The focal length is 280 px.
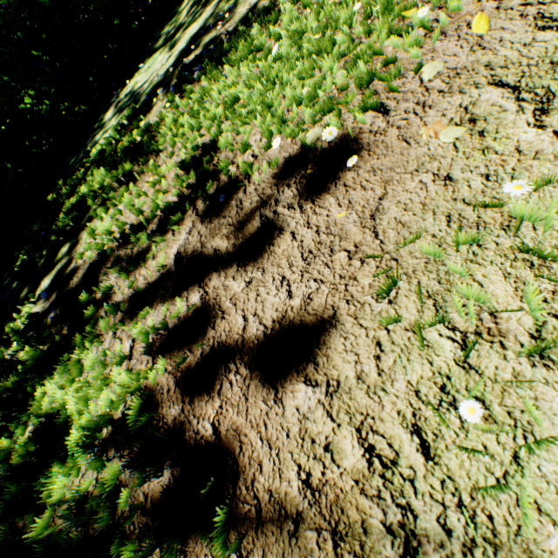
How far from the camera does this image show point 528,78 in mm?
1116

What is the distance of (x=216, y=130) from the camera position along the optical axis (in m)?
2.34

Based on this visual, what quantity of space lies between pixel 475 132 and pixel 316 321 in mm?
1025

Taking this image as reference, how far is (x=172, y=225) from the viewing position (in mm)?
2256

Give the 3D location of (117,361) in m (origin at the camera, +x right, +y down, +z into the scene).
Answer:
(-1.10, 0.56, 1.89)

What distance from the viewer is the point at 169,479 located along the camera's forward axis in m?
1.36

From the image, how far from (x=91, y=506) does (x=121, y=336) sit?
99cm

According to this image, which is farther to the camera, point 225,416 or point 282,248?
point 282,248

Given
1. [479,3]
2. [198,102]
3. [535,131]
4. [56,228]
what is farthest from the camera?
[56,228]

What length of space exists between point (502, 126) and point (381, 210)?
0.53 meters

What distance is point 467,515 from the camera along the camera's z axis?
0.78m

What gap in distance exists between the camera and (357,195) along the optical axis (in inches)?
54.7

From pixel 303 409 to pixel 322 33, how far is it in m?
2.52

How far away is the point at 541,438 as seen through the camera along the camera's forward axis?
722 millimetres

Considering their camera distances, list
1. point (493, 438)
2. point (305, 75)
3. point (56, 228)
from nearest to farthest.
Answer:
1. point (493, 438)
2. point (305, 75)
3. point (56, 228)

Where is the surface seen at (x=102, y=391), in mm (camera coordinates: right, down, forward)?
(-1154, 733, 1824)

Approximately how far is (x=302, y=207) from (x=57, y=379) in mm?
2260

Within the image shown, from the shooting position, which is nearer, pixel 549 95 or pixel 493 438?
pixel 493 438

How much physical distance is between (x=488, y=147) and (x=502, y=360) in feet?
2.65

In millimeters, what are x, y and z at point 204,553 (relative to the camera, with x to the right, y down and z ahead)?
(-306, 1124, 1144)

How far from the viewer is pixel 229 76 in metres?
2.68

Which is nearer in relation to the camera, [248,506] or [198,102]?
[248,506]

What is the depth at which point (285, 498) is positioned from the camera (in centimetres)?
107
